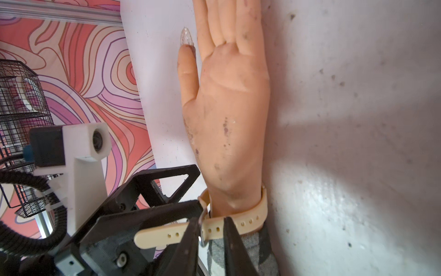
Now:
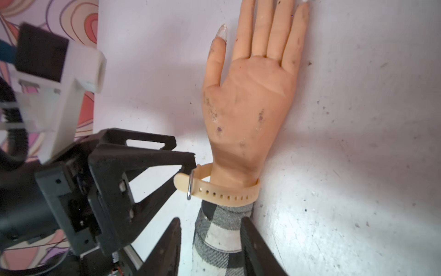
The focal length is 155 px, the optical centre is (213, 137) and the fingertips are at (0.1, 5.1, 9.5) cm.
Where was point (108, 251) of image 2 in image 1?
out of view
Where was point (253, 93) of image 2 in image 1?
[217, 99]
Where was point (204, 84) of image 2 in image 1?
[182, 103]
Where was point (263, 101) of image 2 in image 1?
[225, 106]
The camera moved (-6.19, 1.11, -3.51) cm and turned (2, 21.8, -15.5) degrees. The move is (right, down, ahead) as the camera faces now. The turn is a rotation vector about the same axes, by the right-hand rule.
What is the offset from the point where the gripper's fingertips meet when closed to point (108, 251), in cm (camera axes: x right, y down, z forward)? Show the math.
Same point in image 1: out of view, so can't triangulate
Depth by eye ≈ 11.0 cm
Right of the camera ≈ -7.5 cm
Down from the camera ≈ 7.6 cm
From the fingertips = (right, down, depth) − fingertips = (-7.5, 7.6, 11.0) − (0.1, 5.1, 9.5) = (-7.6, 2.5, 1.5) cm
Would the fingertips close on that exact spot? no
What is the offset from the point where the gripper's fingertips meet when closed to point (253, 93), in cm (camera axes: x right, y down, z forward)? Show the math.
Same point in image 1: (217, 99)
Lens distortion: small
Corrected for the turn = (217, 99) rotated by (-2, -21.8, 15.5) degrees = (167, 97)
Parallax in x = 167 − 253 = -86 px
Pixels from centre = 167 − 213 = -46 px
Depth = (focal length × move right − pixels from centre × move ahead) / parallax = (155 × (-6.19) − (-46) × (-3.51)) / (-86) = (-959.45 − 161.46) / (-86) = -1120.91 / (-86) = 13.0 cm
Right of the camera ≈ 3.4 cm
Down from the camera ≈ -3.4 cm
From the fingertips = (right, down, depth) − fingertips = (3.4, -3.4, 13.0) − (0.1, 5.1, 9.5) = (3.3, -8.5, 3.5) cm
Would the fingertips close on that exact spot? no
